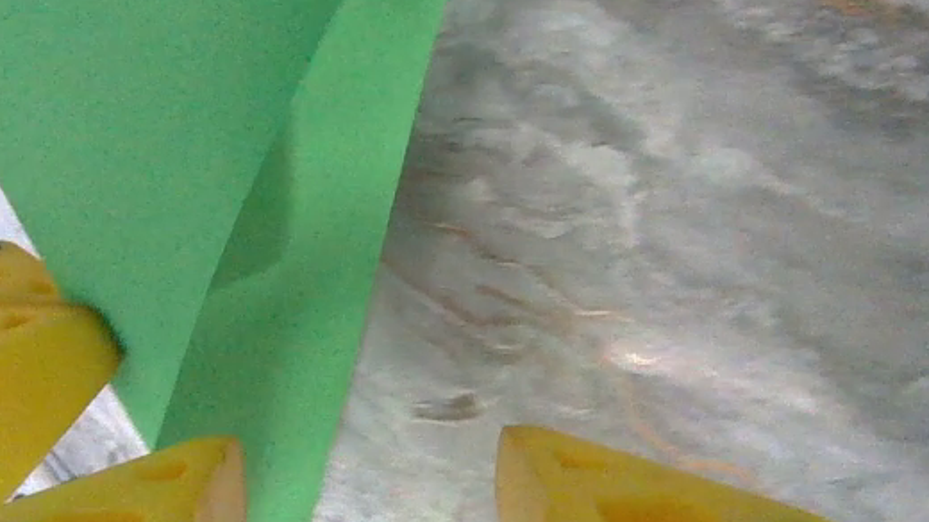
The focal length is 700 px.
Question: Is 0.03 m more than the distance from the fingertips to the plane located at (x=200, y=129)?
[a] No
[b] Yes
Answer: a

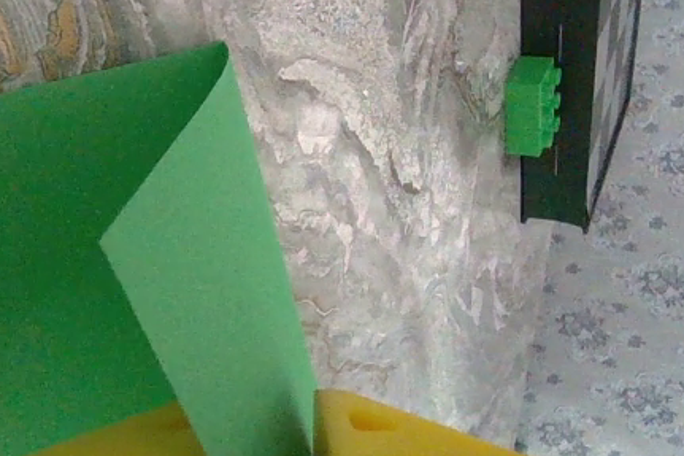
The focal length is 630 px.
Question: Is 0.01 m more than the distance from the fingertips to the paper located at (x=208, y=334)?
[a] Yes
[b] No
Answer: b

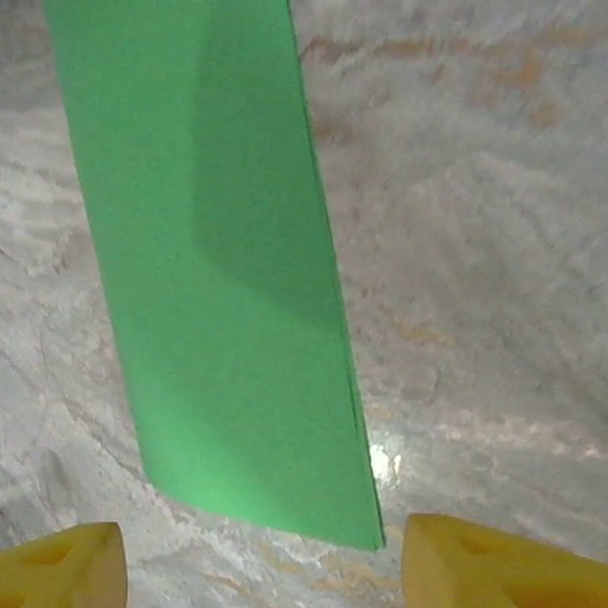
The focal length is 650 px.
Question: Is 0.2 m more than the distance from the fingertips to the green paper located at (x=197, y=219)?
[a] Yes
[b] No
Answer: a

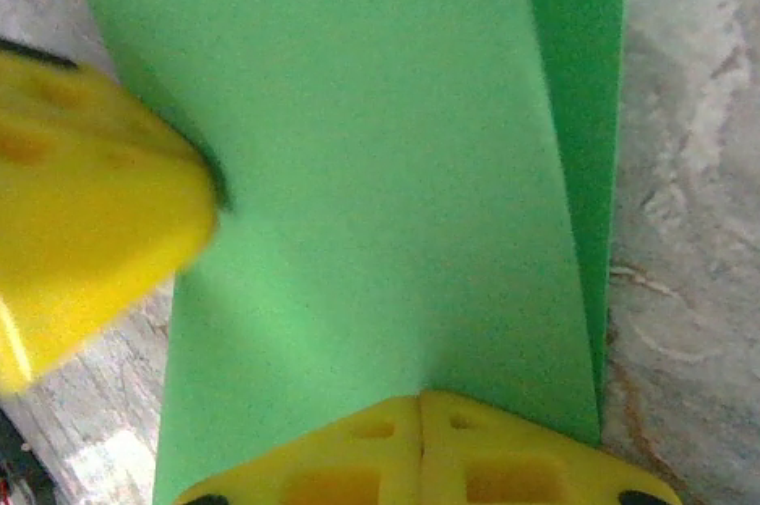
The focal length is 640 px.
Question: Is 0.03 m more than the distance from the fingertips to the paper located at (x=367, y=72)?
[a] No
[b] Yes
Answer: a

